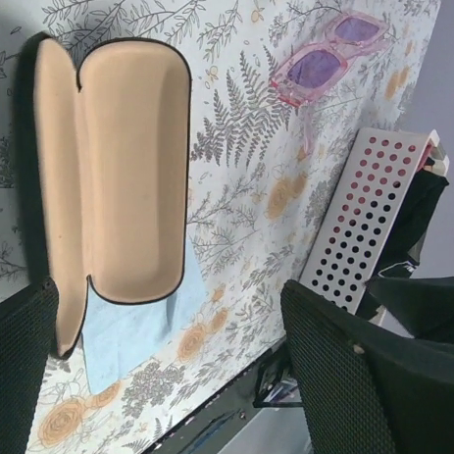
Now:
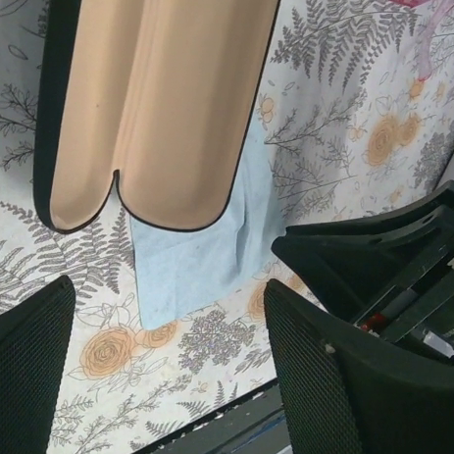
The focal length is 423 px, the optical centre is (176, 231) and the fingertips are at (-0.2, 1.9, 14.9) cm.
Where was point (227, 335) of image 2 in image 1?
[162, 379]
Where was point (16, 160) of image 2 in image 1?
out of view
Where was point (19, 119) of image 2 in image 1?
out of view
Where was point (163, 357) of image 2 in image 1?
[109, 412]
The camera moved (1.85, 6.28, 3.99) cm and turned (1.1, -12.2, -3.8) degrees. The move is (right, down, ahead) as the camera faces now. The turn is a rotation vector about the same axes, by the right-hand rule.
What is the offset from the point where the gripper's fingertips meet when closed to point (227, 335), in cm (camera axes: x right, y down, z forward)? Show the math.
Same point in image 1: (162, 379)
Lens distortion: small
With the camera's turn undone = (162, 379) rotated by (-1.1, 12.2, 3.8) degrees = (243, 392)
Disparity in y = 392 - 335 = 57 px
Pixels from centre = 392 - 231 = 161 px
Depth = (focal length · move down - pixels from centre · move ahead) / disparity = (423 · 6.28 - 161 · 3.99) / 57 = (2656.44 - 642.39) / 57 = 2014.05 / 57 = 35.3 cm
Right of the camera = (x - centre x) · depth / focal length = (227 - 176) · 35.3 / 423 = 4.3 cm
Down from the camera = (y - centre y) · depth / focal length = (335 - 231) · 35.3 / 423 = 8.7 cm
From the fingertips = (right, down, depth) - fingertips = (4.3, 8.7, 35.3) - (-0.2, 1.9, 14.9) = (4.5, 6.8, 20.4) cm
Between the fingers? no
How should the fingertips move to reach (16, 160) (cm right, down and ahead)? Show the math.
Same point in image 1: out of view, so can't triangulate
Depth ≈ 19.8 cm
Right of the camera = (x - centre x) · depth / focal length = (16 - 176) · 19.8 / 423 = -7.5 cm
Down from the camera = (y - centre y) · depth / focal length = (160 - 231) · 19.8 / 423 = -3.3 cm
From the fingertips = (right, down, depth) - fingertips = (-7.5, -3.3, 19.8) - (-0.2, 1.9, 14.9) = (-7.3, -5.2, 4.9) cm
Between the fingers? no
